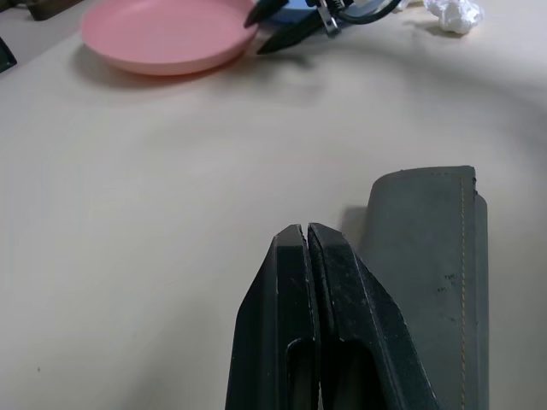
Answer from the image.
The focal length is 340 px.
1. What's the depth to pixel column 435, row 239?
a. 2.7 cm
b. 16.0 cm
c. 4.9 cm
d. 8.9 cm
b.
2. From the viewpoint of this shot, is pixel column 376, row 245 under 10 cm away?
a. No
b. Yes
a.
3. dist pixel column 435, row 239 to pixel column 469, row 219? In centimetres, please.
2.2 cm
